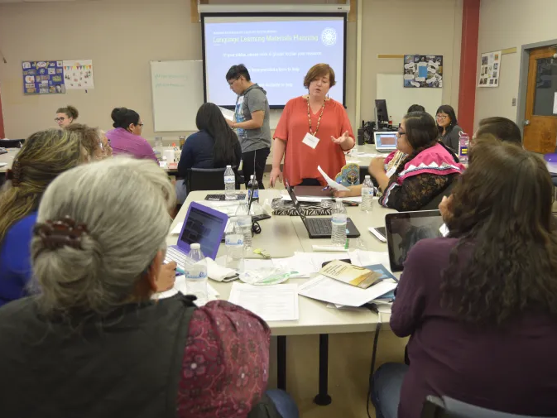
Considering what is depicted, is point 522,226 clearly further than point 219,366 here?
Yes

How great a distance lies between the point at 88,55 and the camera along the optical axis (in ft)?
24.3

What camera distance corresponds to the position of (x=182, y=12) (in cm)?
731

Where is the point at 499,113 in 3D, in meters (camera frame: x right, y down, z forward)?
(3.30, -1.42, 7.17)

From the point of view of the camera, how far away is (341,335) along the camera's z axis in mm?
2788

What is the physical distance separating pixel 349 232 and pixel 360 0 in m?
6.05

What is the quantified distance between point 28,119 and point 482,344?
8.04 meters

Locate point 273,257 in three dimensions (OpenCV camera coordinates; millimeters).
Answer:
(-22, 212, 2121)

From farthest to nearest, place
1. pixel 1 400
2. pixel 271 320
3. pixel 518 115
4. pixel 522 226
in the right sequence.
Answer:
pixel 518 115, pixel 271 320, pixel 522 226, pixel 1 400

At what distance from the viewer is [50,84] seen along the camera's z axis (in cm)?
745

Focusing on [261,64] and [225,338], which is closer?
[225,338]

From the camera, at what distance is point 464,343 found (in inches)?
44.1

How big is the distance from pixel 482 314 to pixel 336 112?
99.8 inches

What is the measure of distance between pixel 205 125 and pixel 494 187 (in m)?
3.19

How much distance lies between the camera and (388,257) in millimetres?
1905

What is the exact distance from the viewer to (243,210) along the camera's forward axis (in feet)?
8.93

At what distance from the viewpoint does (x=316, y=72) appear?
3324mm

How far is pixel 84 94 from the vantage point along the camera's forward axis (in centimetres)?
752

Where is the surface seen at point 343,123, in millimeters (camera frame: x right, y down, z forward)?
(472, -615, 3466)

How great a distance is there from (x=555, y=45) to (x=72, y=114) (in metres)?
5.89

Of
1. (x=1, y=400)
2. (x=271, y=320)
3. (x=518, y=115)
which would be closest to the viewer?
(x=1, y=400)

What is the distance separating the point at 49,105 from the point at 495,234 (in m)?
7.83
